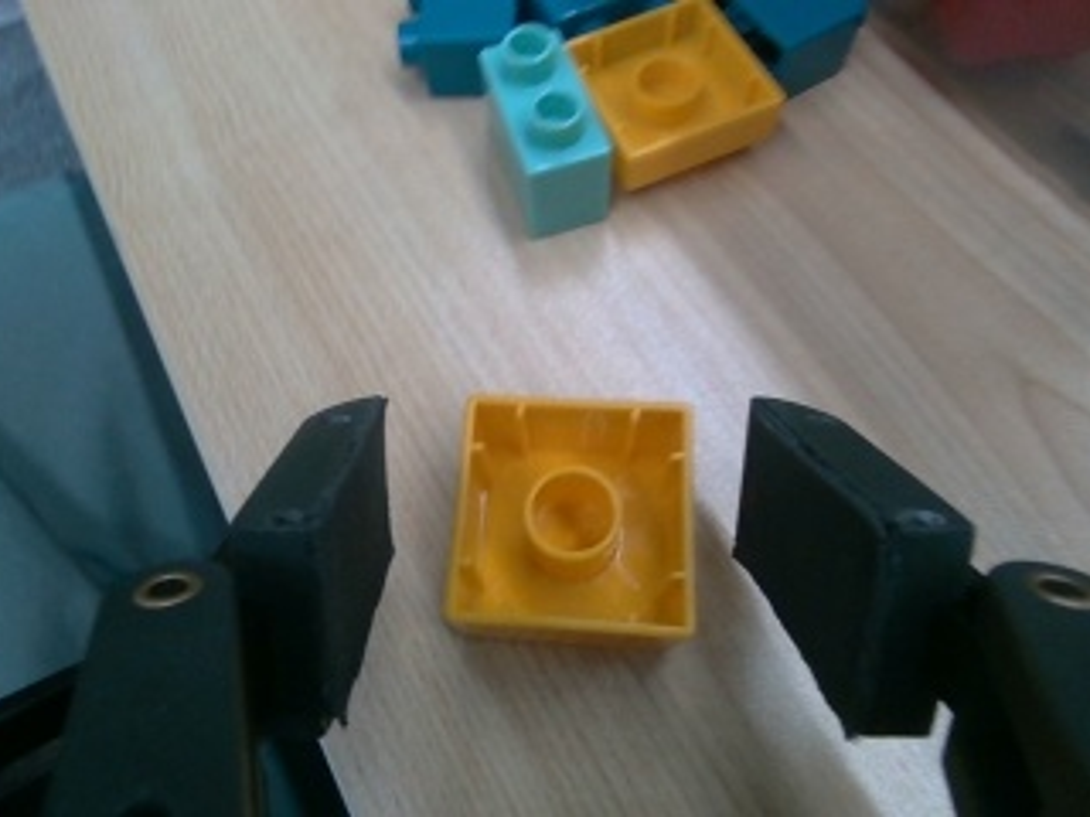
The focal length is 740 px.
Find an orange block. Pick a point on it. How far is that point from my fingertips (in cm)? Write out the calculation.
Where the fingertips would meet: at (564, 451), depth ≈ 11.2 cm
Orange block: at (570, 570), depth ≈ 10.6 cm
Ahead = object depth − fingertip depth = 10.6 − 11.2 = -0.6 cm
Right of the fingertips ≈ 0.0 cm
Down from the fingertips ≈ 1.7 cm
Distance = √(ahead² + right² + down²) = √((-0.6)² + 0.0² + 1.7²) = 1.8 cm
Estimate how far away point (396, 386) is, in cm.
13.3
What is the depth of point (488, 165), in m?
0.151
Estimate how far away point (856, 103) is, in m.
0.150
